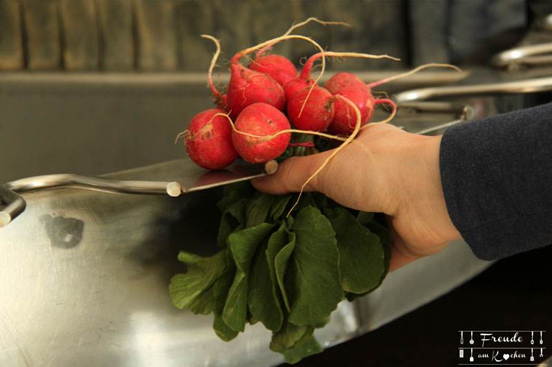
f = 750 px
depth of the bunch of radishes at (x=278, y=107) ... 41.2 centimetres
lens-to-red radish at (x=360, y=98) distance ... 41.3 centimetres
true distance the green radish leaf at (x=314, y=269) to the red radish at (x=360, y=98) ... 9.9 centimetres
